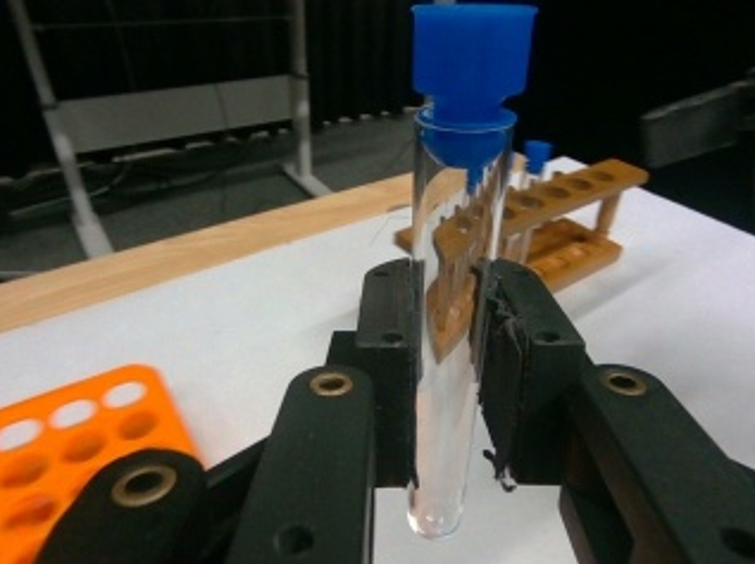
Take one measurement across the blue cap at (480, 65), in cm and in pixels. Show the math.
Physical size ≈ 1.3 cm
Edge pixels: (413, 65), (527, 65)
Size in the image = 527 − 413 = 114 px
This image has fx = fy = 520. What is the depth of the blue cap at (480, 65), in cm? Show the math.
Depth = focal length × physical size ÷ size in the image = 520 × 1.3 ÷ 114 = 5.9 cm
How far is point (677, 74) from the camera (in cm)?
101.6
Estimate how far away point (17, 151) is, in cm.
181.7
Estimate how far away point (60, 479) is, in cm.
21.1
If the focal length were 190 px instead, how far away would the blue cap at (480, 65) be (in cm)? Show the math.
Depth = focal length × physical size ÷ size in the image = 190 × 1.3 ÷ 114 = 2.2 cm
